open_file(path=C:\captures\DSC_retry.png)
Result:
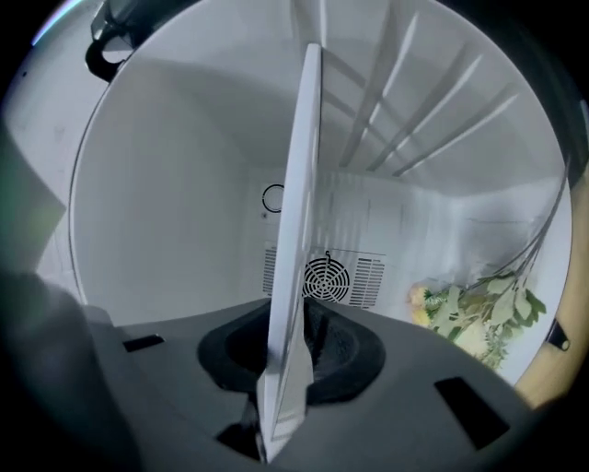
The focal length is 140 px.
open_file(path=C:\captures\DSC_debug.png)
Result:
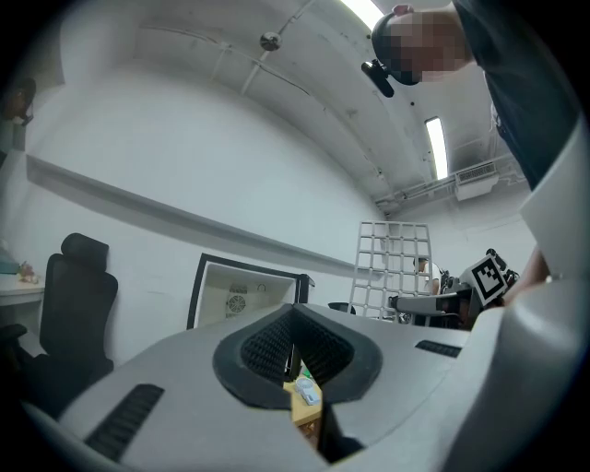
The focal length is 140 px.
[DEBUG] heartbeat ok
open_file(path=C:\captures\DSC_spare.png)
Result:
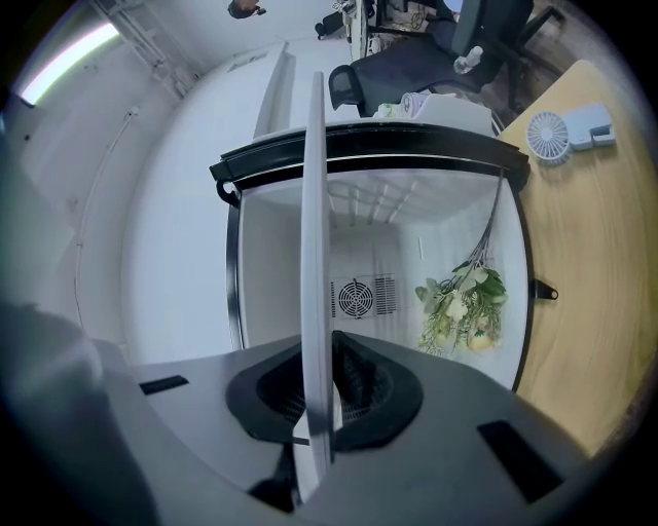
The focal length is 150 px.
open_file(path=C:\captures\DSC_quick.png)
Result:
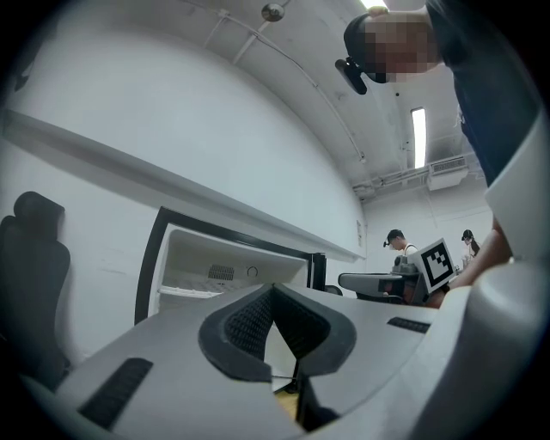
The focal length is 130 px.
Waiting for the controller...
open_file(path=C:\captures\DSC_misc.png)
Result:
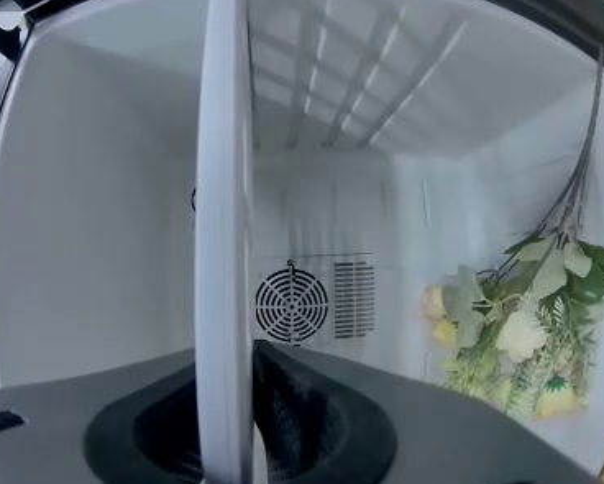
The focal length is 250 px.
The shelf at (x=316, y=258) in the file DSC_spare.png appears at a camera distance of 8.5 cm.
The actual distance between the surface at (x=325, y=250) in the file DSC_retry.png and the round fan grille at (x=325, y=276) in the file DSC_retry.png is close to 4.1 cm.
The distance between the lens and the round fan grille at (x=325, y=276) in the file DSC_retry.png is 20.9 cm.
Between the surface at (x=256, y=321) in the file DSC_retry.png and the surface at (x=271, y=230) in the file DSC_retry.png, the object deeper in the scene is the surface at (x=271, y=230) in the file DSC_retry.png.
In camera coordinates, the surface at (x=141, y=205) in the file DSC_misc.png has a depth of 18.2 cm.
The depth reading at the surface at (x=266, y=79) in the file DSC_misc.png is 14.5 cm.
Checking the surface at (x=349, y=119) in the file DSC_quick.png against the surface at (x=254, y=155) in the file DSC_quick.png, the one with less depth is the surface at (x=254, y=155) in the file DSC_quick.png.
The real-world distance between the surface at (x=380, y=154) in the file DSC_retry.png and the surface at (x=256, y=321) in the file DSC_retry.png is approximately 19.1 cm.
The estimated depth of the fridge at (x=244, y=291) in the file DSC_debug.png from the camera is 61.1 cm.
